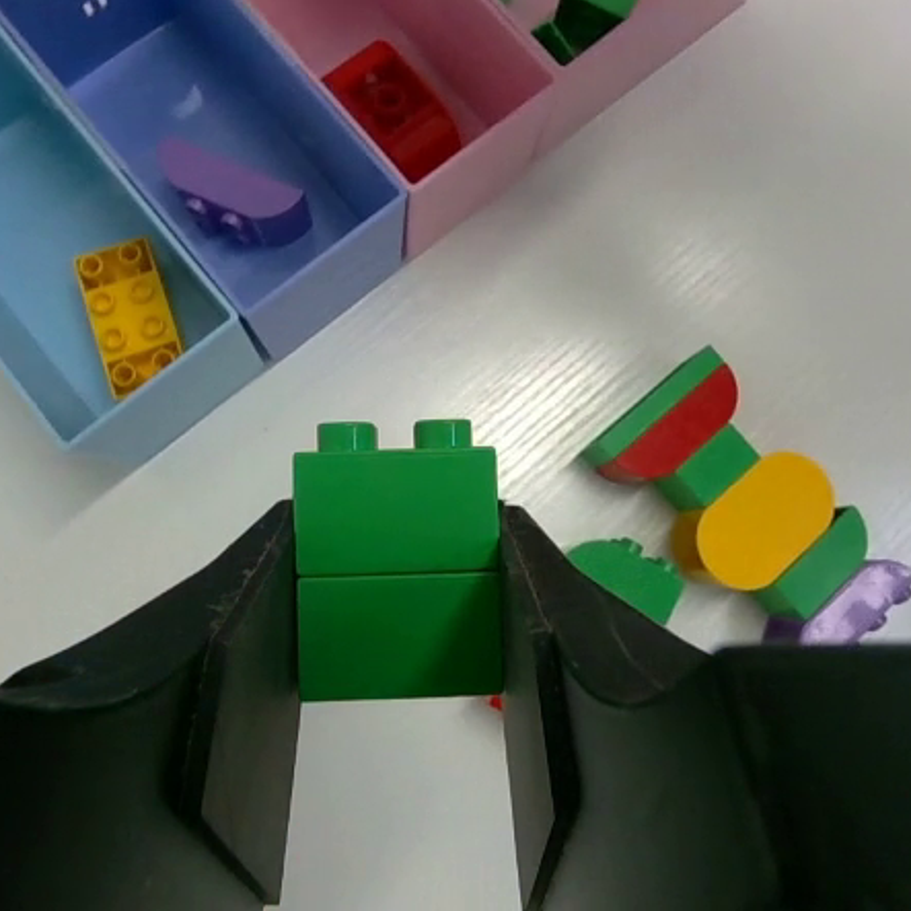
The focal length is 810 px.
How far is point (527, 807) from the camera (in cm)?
9.4
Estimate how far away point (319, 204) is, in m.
0.355
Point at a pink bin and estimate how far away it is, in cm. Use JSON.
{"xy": [288, 1], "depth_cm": 37.4}
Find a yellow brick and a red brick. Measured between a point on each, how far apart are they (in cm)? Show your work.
Yellow brick: pixel (126, 313), depth ≈ 32.4 cm
Red brick: pixel (393, 99), depth ≈ 34.9 cm
Difference in the image plane ≈ 14.3 cm
Depth difference = 34.9 - 32.4 = 2.5 cm
Straight-line distance = √(difference in the image plane² + depth difference²) = √(14.3² + 2.5²) = 14.5 cm
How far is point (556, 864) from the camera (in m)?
0.078
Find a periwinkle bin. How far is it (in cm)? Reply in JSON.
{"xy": [122, 68], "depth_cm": 36.2}
